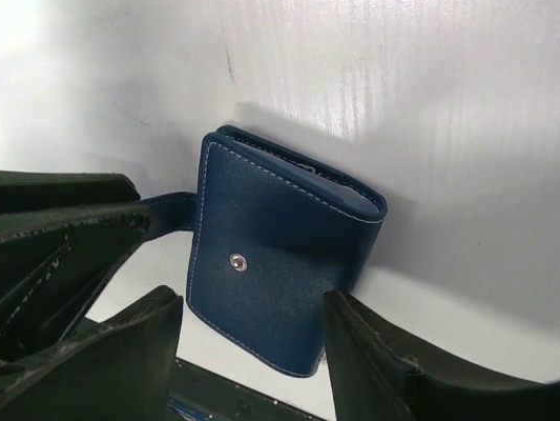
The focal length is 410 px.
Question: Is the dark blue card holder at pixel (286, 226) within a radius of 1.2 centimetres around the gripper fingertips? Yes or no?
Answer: no

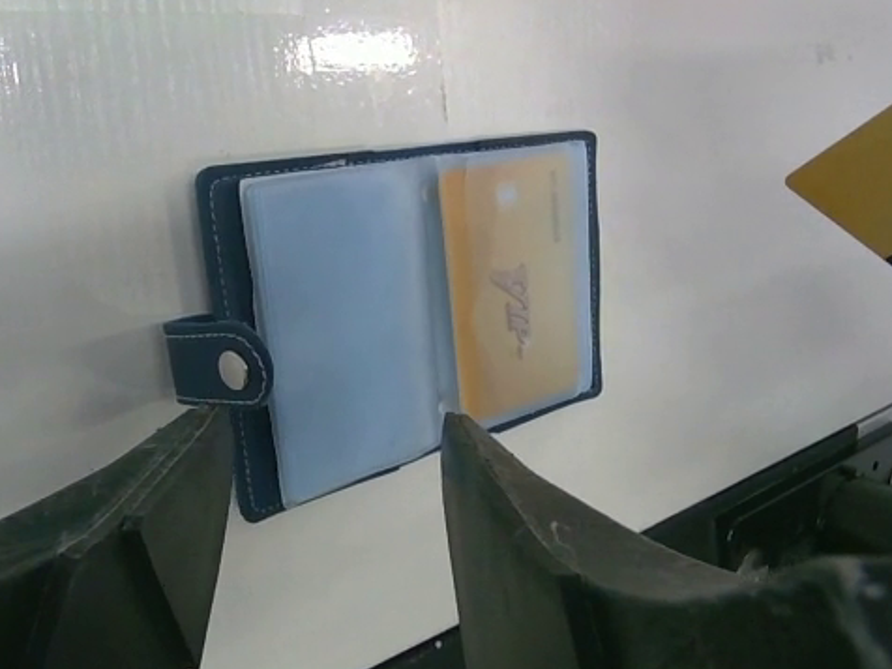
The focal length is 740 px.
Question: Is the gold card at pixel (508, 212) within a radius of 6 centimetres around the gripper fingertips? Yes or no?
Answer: no

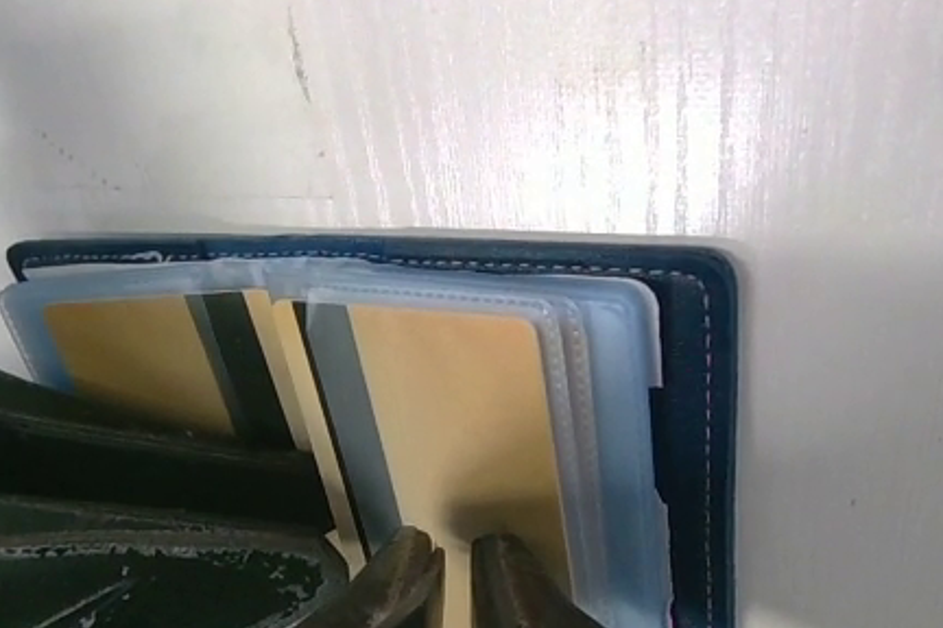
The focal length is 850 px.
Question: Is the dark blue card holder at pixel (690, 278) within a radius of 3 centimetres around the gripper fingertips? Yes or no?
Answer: no

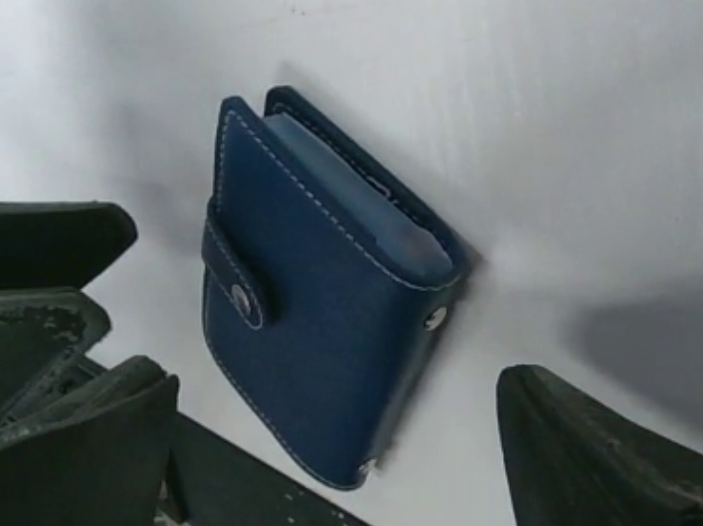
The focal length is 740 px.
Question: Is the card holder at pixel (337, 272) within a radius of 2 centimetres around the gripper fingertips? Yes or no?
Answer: no

